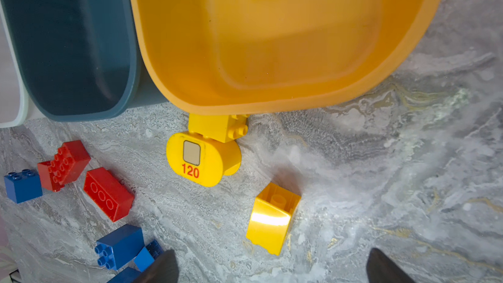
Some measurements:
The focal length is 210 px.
What depth does the camera see the square yellow brick @ <275, 202> at, in centimetres? Number only.
16.7
Is the yellow container @ <296, 45> higher or lower than the gripper's aim point in the wrist camera, and by what distance, in centimetres? Number only. Count down as positive.
-7.9
fingertips to the yellow container @ <296, 45>, forward component along the gripper's pointing direction only, in centimetres? Number only.
11.2
Say whether the arm needs to shift left or right to align with the yellow container @ <296, 45>.
right
